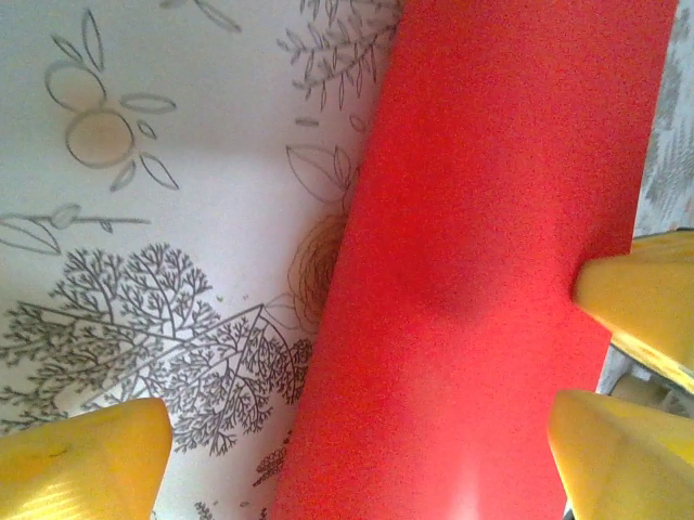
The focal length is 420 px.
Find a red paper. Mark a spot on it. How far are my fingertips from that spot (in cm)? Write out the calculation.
Where the fingertips would meet: at (358, 415), depth ≈ 9.4 cm
Red paper: at (500, 181), depth ≈ 11.9 cm
Forward = object depth - fingertip depth = 11.9 - 9.4 = 2.5 cm
Right of the fingertips ≈ 4.0 cm
Down from the fingertips ≈ -5.7 cm
Total distance = sqrt(forward^2 + right^2 + down^2) = sqrt(2.5^2 + 4.0^2 + (-5.7)^2) = 7.4 cm
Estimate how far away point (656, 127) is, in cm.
32.8
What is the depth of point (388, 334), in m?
0.120
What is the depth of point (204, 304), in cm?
11.3
